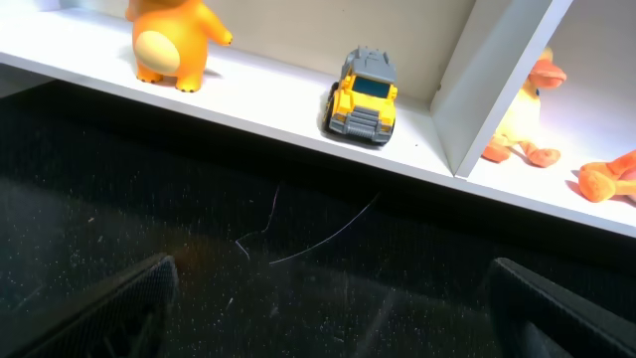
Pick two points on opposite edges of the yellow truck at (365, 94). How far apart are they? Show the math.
Physical span ≈ 8.1 cm
Opposite edges: (356, 136), (375, 50)
Apparent span = √((375 − 356)² + (136 − 50)²) = 88 px
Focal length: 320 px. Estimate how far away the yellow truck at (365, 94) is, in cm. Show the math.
Depth = focal length × physical span ÷ apparent span = 320 × 8.1 ÷ 88 = 29.5 cm
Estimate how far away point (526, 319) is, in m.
0.078
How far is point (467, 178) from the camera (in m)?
0.304
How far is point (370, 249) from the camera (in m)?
0.330
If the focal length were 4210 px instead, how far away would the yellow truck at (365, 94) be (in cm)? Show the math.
Depth = focal length × physical span ÷ apparent span = 4210 × 8.1 ÷ 88 = 387.5 cm
